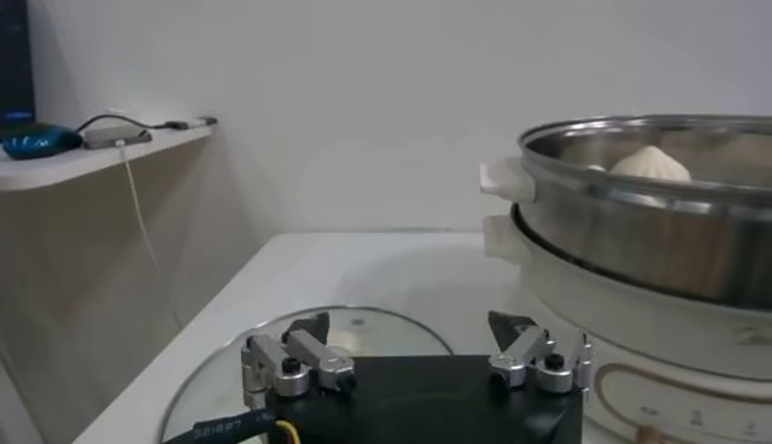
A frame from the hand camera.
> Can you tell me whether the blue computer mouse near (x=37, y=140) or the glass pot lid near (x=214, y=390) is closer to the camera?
the glass pot lid
